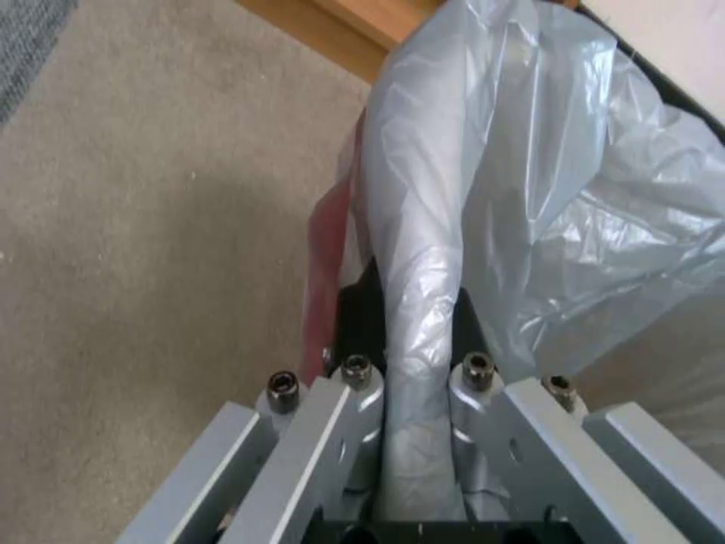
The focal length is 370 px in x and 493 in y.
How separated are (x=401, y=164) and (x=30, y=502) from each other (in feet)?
0.97

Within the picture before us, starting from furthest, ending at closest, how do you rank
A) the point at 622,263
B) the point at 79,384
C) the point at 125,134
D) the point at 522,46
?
the point at 125,134 → the point at 79,384 → the point at 622,263 → the point at 522,46

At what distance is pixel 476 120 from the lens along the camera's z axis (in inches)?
4.67

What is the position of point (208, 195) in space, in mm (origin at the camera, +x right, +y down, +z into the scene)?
(-147, -56, 352)

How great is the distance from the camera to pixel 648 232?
0.16 metres

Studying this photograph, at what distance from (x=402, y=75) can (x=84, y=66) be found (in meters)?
0.36

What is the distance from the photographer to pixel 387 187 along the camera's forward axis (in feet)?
0.35

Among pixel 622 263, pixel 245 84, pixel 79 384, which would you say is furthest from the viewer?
pixel 245 84

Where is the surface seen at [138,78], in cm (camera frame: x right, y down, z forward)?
(-21.6, -14.2, 35.5)

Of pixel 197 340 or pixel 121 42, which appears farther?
pixel 121 42

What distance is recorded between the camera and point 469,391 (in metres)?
0.09

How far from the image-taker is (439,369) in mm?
98

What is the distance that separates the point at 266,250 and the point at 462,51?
0.28 m

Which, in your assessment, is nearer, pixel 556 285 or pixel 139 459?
pixel 556 285

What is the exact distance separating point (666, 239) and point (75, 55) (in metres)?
0.46

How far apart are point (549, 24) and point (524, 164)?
36 millimetres

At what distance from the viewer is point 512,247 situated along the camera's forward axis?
15.8 centimetres

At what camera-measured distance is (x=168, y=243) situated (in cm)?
32.7

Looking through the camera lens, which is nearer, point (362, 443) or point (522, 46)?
point (362, 443)

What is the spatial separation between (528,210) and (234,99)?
0.34 meters

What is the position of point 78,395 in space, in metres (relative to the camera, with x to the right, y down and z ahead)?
(-0.205, 0.066, 0.265)

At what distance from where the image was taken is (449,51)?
112 mm

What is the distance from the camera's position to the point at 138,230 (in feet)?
1.05
